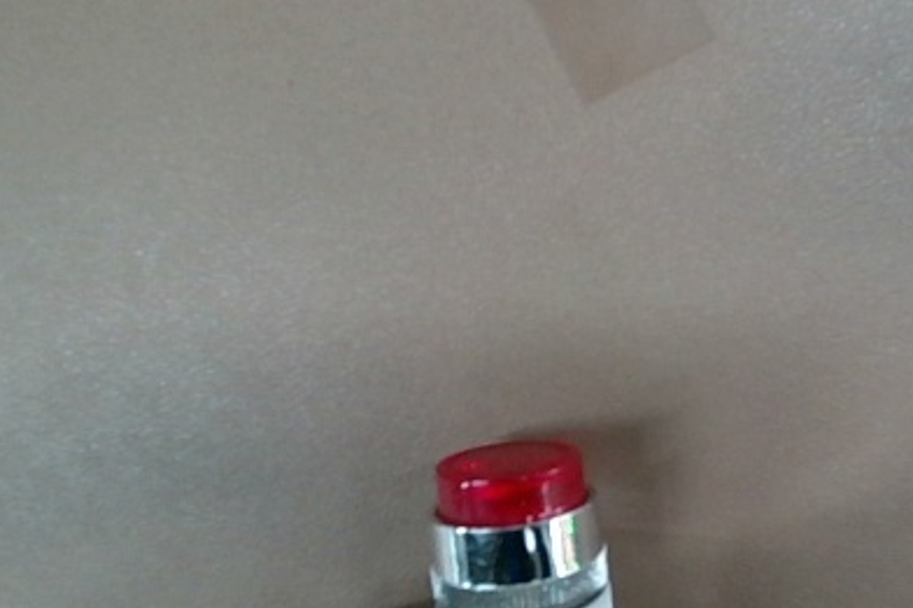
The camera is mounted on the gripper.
Operator: camera to the red button seen at (513, 478) distance pls
a. 20.3 cm
b. 45.9 cm
c. 13.5 cm
d. 30.5 cm
Robot: c
Operator: Does the red button seen at (513, 478) measure less than 1 cm from side to side?
a. No
b. Yes
Robot: a
